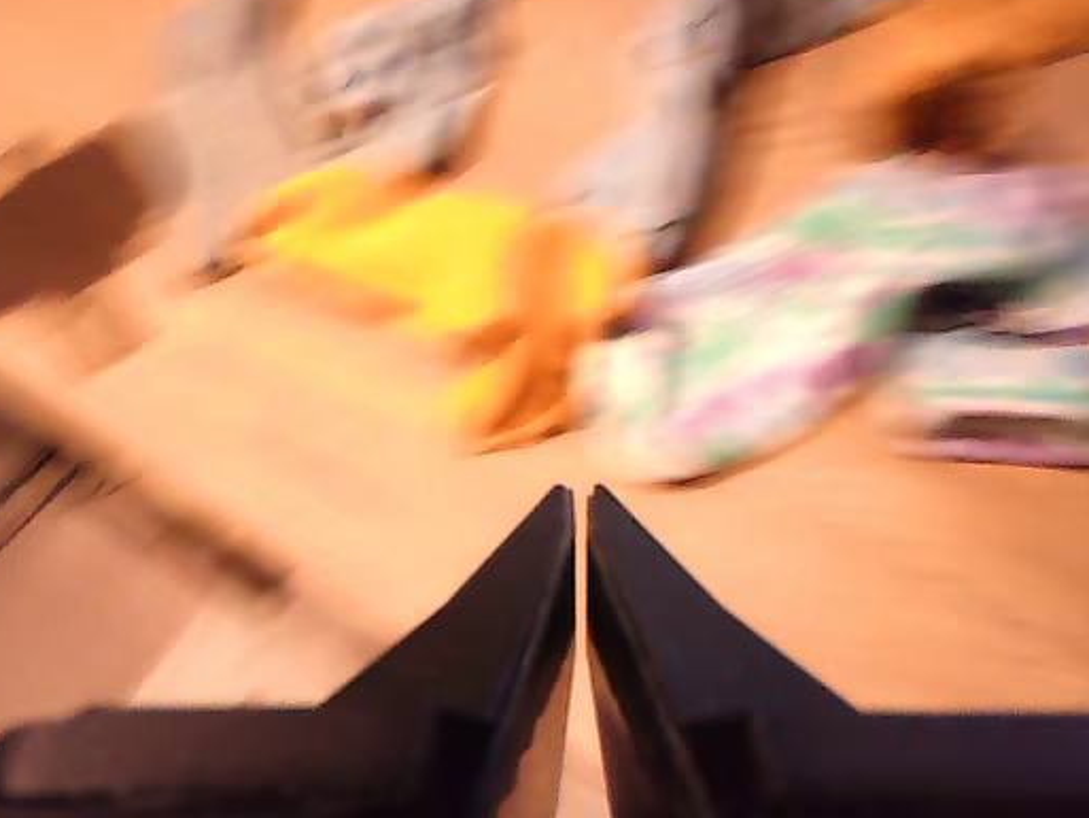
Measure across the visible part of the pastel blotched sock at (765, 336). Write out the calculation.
True size ≈ 19.3 cm
Opposite edges: (590, 429), (1079, 172)
Size in pixels = sqrt((1079 - 590)^2 + (429 - 172)^2) = 552 px
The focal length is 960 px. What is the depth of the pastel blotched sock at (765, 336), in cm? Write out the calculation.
Distance = focal length * true size / size in pixels = 960 * 19.3 / 552 = 33.6 cm
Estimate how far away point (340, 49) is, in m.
0.475
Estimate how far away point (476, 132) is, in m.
0.457
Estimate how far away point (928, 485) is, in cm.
31.0
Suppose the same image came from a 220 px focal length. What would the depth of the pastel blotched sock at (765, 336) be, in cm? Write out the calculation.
Distance = focal length * true size / size in pixels = 220 * 19.3 / 552 = 7.7 cm
